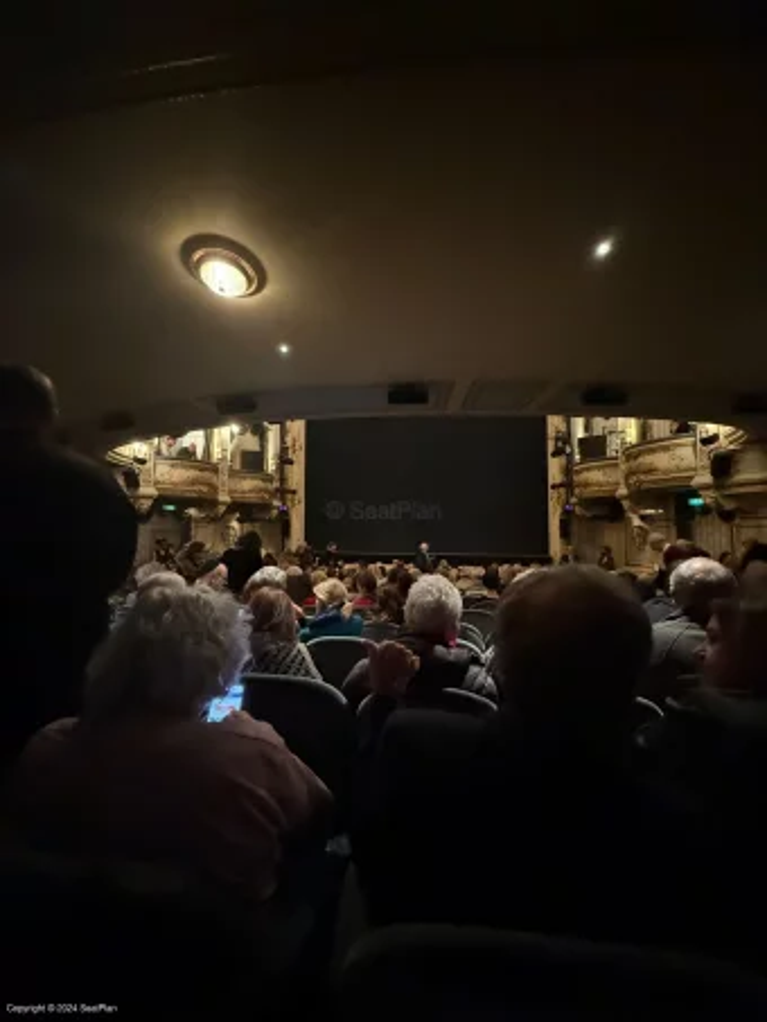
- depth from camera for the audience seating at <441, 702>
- Looks like 2.52 metres.
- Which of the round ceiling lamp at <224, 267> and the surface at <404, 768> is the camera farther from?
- The round ceiling lamp at <224, 267>.
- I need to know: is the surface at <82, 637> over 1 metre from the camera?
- Yes
